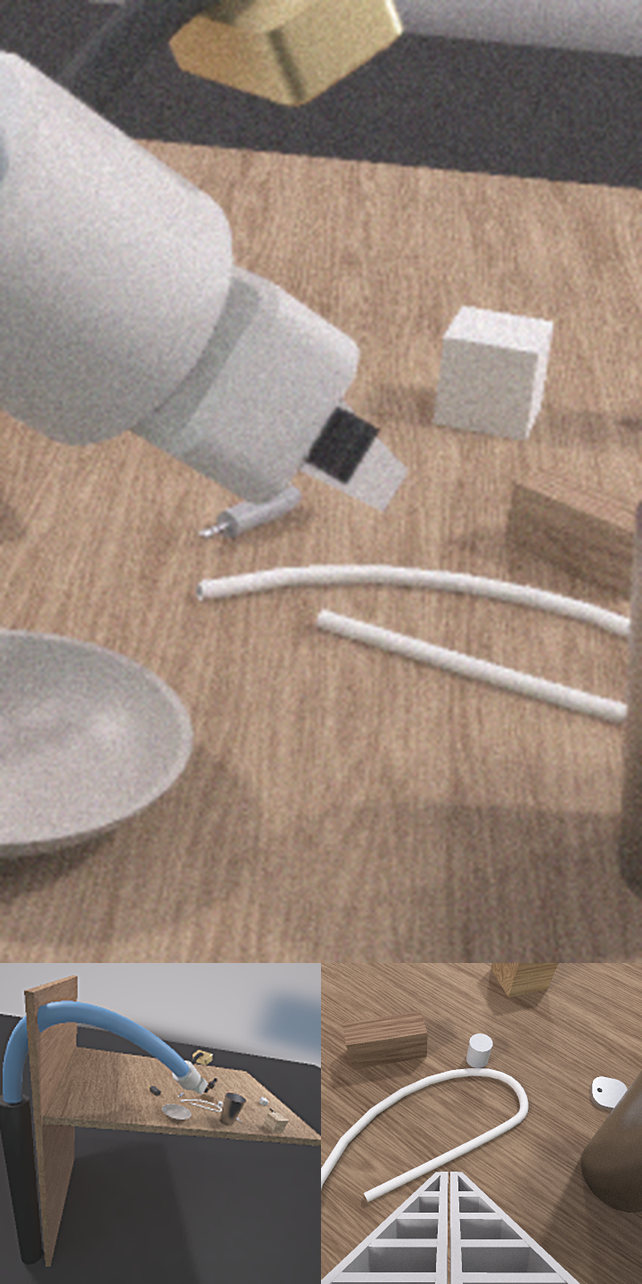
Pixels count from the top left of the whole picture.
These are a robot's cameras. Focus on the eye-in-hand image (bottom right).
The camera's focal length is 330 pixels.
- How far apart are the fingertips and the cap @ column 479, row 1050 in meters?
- 0.127 m
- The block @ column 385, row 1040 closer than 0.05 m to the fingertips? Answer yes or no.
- no
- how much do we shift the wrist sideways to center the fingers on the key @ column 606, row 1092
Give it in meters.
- right by 0.114 m
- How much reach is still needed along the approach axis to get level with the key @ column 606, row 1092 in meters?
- 0.121 m
